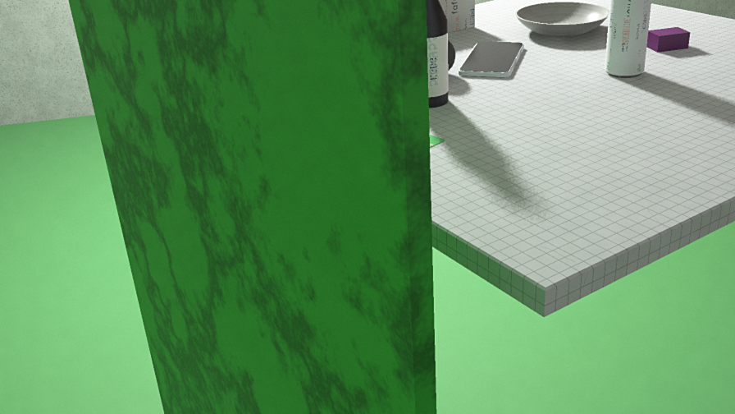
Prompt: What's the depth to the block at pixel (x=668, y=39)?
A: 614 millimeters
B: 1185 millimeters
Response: B

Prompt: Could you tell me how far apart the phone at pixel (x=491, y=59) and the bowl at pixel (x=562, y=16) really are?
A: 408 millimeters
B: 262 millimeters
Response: B

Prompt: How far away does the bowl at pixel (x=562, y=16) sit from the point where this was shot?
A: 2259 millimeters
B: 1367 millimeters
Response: B

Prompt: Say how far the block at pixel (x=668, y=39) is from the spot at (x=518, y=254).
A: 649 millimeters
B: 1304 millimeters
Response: A

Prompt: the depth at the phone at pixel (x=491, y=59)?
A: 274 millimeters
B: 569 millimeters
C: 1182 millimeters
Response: C

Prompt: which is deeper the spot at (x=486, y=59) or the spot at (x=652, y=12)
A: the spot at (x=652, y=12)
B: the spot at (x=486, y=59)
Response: A

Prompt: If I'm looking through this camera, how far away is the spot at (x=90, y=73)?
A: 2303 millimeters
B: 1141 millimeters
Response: B

